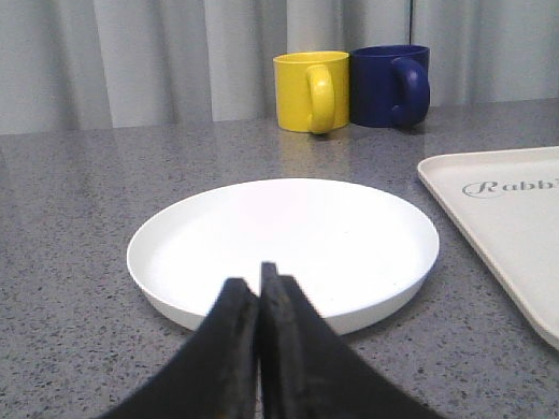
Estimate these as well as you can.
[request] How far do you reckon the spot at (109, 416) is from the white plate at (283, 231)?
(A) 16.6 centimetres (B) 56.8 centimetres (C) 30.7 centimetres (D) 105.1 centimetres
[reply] C
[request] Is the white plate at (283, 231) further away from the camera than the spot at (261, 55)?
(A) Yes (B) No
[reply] B
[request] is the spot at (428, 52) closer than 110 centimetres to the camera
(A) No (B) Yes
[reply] B
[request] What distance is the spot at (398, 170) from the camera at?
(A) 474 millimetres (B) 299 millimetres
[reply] A
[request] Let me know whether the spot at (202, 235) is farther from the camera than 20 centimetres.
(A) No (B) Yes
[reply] B
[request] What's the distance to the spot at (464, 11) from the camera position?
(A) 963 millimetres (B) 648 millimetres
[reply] B
